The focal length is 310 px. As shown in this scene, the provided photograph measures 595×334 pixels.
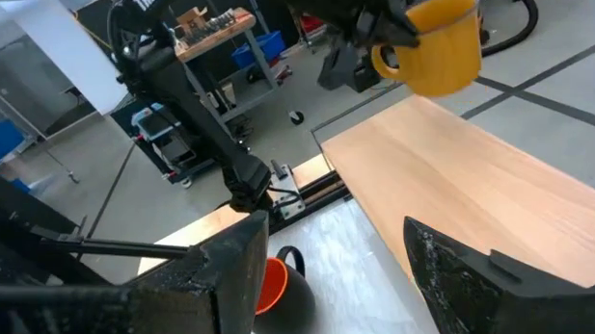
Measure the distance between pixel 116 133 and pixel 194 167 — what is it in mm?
3130

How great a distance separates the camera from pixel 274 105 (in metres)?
3.394

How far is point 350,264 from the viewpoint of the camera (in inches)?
20.49

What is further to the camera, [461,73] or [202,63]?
[202,63]

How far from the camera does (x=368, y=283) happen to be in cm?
48.1

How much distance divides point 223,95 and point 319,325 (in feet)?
8.807

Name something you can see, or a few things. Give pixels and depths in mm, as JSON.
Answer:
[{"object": "yellow mug", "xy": [436, 43], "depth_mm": 365}, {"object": "wooden shelf", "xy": [473, 190], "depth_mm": 346}]

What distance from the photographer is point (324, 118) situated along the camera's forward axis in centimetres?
268.9

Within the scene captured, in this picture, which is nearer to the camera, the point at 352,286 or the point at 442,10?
the point at 442,10

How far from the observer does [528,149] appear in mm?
1566

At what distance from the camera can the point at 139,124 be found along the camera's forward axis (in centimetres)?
242.1

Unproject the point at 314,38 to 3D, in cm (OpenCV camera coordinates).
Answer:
(23.8, -175.5, 424.5)

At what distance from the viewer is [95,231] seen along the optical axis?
2.922 m

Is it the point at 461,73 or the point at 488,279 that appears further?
the point at 461,73

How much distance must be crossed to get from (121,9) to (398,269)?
538mm

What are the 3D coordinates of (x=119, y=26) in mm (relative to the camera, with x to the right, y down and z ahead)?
(-244, -193, 428)

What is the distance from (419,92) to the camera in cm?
43.0

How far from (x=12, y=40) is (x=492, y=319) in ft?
19.926
